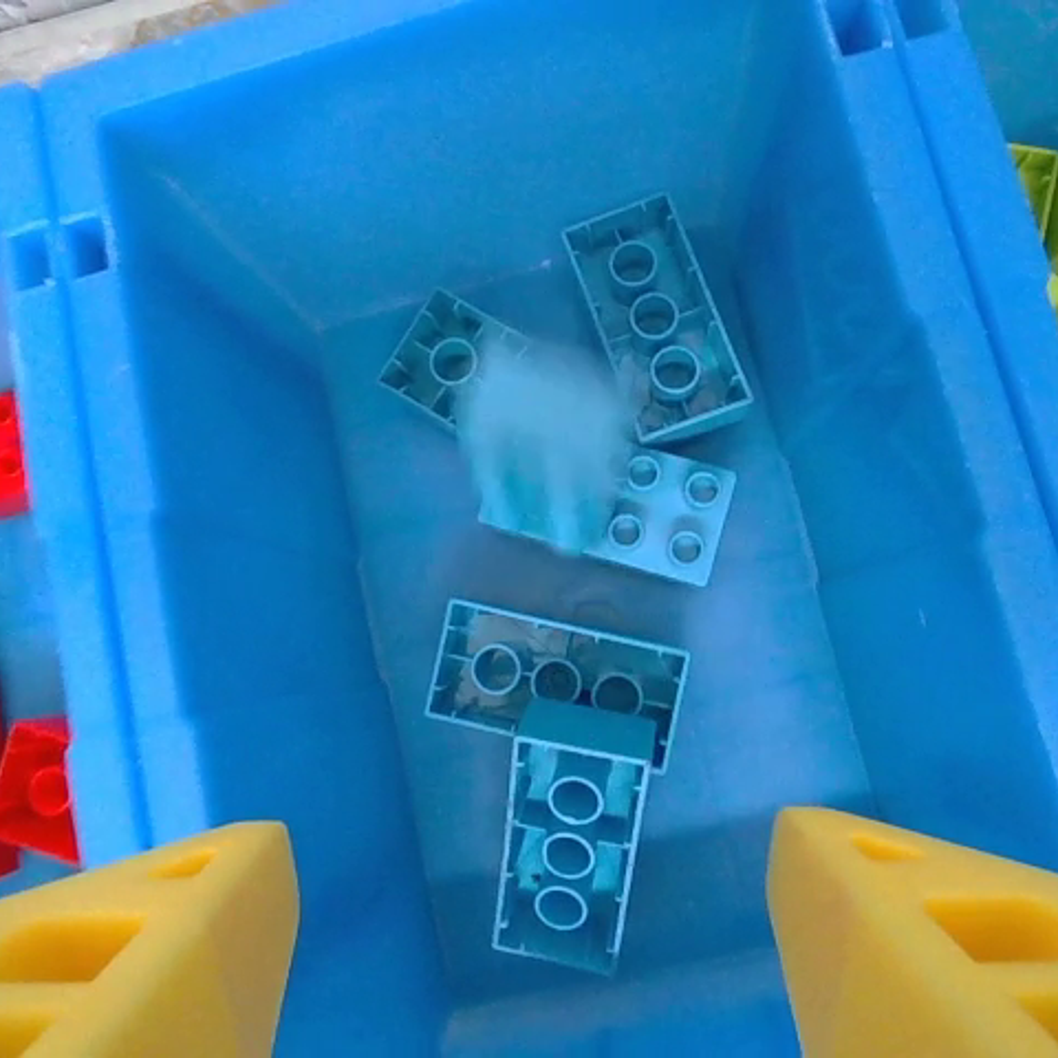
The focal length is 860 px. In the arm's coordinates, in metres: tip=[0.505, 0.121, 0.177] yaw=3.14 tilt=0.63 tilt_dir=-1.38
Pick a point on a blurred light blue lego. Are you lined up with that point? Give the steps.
Blurred light blue lego: at (541, 441)
Going straight down, the gripper lands at: (593, 763)
Error right in the image ≈ -0.012 m
Error up in the image ≈ 0.081 m
Image right, in the arm's axes = (cos(yaw), sin(yaw)) = (cos(3.14), sin(3.14)) = (-1.000, 0.002)
Image up, in the arm's axes = (-sin(yaw), cos(yaw)) = (-0.002, -1.000)
Move = error right × image right + error up × image up = -0.012 × (-1.000, 0.002) + 0.081 × (-0.002, -1.000) = (0.012, -0.081) m
Goal = tip + move = (0.505, 0.121) + (0.012, -0.081) = (0.517, 0.040) m
Length of the move = √(0.012² + (-0.081)²) = 0.082 m
Lined up (within 0.02 m)? 0.082 ≥ 0.02, so no
